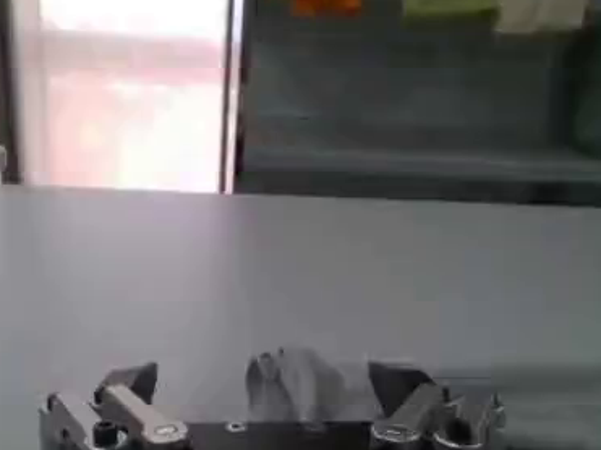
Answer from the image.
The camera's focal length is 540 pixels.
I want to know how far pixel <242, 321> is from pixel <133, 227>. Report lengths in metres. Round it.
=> Roughly 0.19 metres.
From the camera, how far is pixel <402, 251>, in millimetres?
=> It's roughly 506 millimetres from the lens.
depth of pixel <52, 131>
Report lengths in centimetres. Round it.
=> 164 centimetres or so.
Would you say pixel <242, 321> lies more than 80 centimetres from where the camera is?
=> No.
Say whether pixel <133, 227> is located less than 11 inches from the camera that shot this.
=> No.
